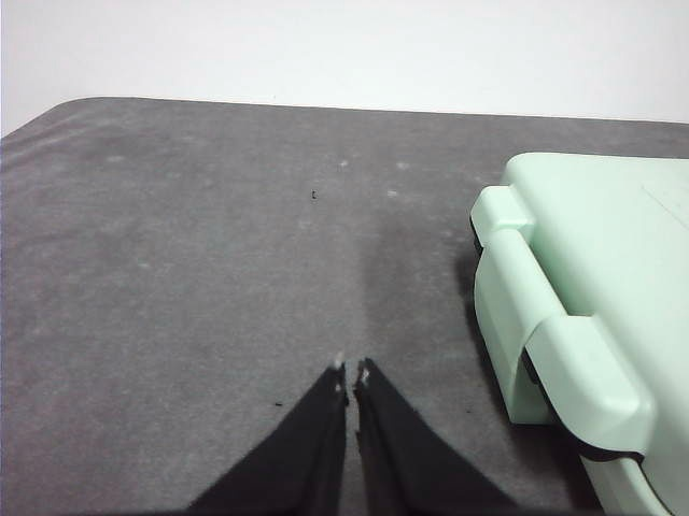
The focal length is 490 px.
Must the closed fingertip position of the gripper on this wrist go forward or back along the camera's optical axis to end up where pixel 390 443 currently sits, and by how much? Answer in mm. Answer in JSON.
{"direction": "back", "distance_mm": 42}

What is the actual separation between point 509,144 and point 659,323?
17.45 inches

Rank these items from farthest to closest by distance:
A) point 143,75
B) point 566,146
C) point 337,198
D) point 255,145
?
point 143,75
point 566,146
point 255,145
point 337,198

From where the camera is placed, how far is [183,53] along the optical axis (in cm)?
63.8

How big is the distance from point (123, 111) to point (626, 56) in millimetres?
667

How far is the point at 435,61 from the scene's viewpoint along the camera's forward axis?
65.8cm

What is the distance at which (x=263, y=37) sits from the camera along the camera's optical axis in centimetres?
63.2

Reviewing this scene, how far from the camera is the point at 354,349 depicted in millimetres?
289

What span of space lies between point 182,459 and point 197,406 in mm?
30

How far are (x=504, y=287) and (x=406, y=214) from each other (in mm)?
201

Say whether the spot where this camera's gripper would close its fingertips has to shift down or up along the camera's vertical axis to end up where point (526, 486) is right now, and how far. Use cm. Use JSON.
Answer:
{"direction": "down", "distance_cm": 7.3}

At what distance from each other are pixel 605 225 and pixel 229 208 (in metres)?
0.295

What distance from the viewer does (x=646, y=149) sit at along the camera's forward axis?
600 mm

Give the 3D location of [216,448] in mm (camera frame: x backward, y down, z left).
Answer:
(-231, 90, 64)

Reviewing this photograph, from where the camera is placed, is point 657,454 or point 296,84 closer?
point 657,454

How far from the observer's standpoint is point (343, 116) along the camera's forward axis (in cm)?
65.4

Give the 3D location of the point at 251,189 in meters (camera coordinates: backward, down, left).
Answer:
(-0.456, -0.064, 0.094)

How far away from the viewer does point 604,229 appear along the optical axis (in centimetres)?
24.6

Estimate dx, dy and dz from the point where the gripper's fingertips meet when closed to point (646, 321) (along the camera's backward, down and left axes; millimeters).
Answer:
(-64, -5, -111)

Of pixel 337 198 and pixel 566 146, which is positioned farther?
pixel 566 146

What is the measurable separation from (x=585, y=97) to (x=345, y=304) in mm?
559

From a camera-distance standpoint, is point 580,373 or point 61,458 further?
point 61,458

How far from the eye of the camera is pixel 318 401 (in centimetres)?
9.6

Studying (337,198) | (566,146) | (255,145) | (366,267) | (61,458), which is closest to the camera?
(61,458)

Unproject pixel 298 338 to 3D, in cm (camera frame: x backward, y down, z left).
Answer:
(-29.5, 4.8, 3.3)

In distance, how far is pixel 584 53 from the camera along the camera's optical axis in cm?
65.8

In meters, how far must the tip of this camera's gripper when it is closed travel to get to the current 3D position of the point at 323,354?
0.165
